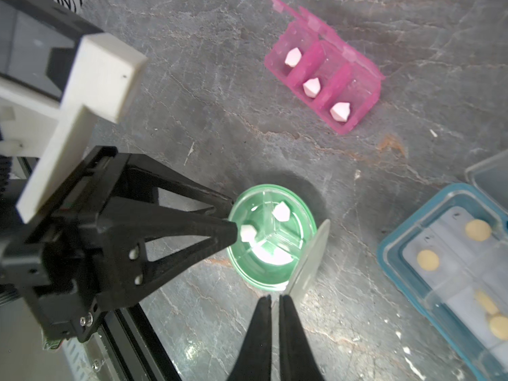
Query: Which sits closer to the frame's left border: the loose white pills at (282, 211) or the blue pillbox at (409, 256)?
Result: the loose white pills
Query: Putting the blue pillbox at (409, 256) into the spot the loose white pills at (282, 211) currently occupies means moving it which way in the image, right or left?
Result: left
